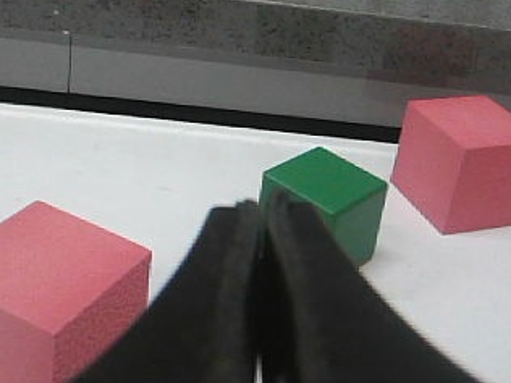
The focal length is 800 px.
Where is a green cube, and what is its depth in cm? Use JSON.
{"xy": [346, 196], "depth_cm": 40.4}
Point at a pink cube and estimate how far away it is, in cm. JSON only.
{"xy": [44, 290], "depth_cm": 29.8}
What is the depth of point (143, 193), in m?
0.472
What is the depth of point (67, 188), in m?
0.467
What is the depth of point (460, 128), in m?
0.468
